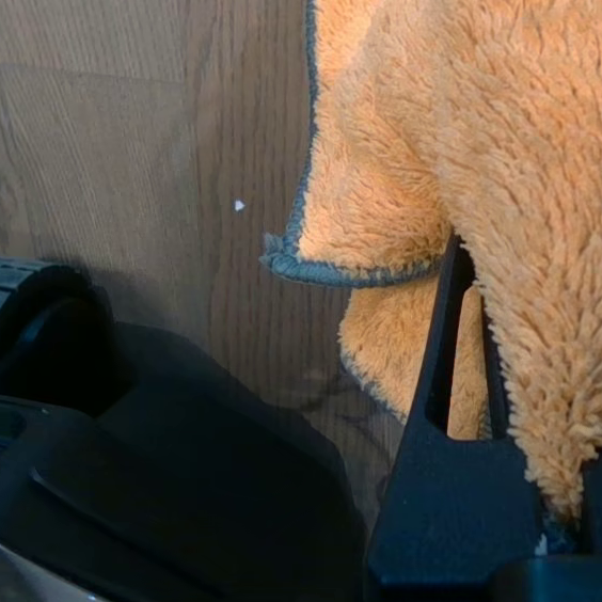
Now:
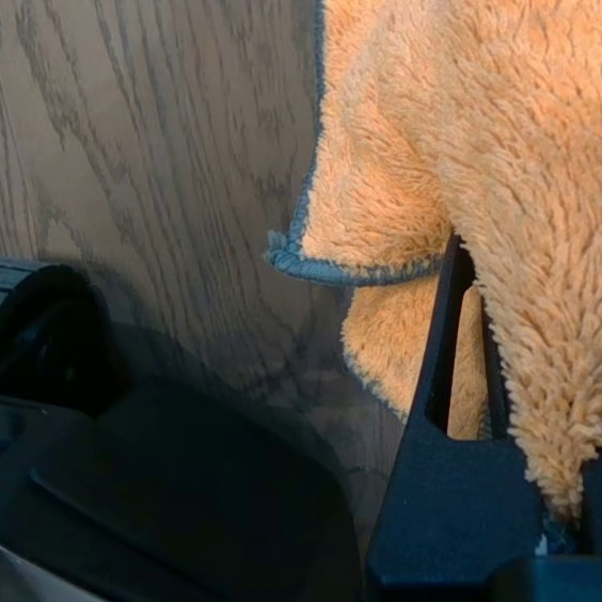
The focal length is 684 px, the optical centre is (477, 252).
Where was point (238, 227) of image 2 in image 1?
out of view
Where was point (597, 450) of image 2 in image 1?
on the gripper
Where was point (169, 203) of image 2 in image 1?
out of view
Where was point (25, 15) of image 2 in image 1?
out of view
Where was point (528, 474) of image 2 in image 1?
on the gripper
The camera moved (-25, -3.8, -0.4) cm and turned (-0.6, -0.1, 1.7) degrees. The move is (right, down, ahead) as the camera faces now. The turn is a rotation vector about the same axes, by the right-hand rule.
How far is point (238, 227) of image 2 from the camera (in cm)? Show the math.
Match in image 1: out of view, so can't triangulate
Estimated depth: about 47.0 cm
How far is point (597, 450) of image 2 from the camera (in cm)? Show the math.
Match in image 1: it moves with the camera, so can't triangulate
Estimated depth: about 8.1 cm
